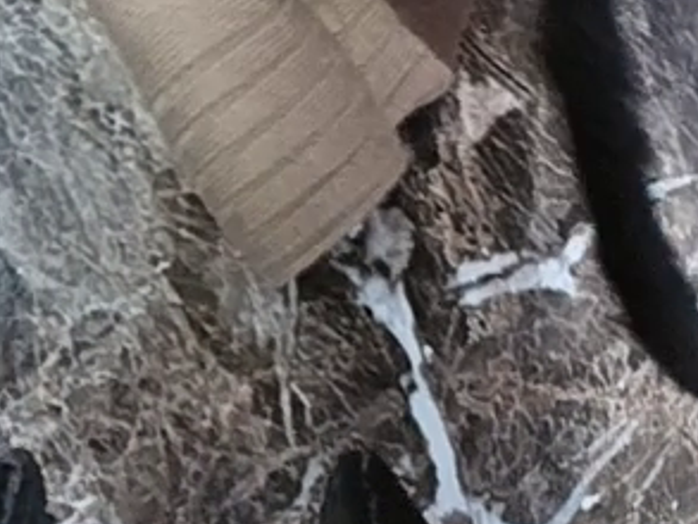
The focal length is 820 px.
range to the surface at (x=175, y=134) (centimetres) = 13
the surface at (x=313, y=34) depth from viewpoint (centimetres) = 13
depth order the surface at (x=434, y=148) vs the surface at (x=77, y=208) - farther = surface at (x=434, y=148)
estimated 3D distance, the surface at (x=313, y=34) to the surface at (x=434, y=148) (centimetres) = 4
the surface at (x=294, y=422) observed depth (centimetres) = 16
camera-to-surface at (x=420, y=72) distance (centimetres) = 15
